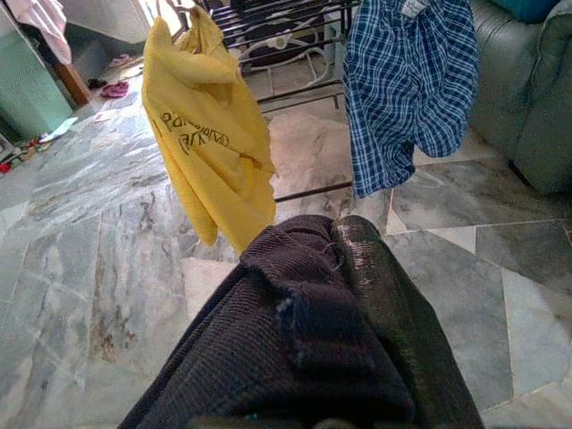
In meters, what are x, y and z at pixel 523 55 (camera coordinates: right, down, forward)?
(0.571, -0.375, 0.867)

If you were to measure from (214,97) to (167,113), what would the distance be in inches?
4.08

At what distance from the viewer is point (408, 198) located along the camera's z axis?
3.795 ft

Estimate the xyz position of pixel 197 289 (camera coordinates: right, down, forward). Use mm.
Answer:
(-265, 234, 1088)

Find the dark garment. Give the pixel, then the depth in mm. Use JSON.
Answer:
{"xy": [304, 340], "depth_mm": 77}

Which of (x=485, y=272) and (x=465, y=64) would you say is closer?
(x=465, y=64)

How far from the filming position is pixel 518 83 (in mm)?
910

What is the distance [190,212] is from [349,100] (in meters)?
0.361

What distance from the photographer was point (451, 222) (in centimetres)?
105.6

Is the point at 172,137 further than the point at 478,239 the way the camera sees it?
No

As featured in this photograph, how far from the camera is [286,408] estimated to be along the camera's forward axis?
0.229ft

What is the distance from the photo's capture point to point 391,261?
79 millimetres

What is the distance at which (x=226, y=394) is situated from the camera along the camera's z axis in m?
0.070

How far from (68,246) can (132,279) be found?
0.381m

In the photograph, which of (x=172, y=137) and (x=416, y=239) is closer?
(x=172, y=137)

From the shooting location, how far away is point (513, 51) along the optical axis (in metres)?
0.892

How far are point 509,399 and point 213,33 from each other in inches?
35.35

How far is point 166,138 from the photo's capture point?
0.591m
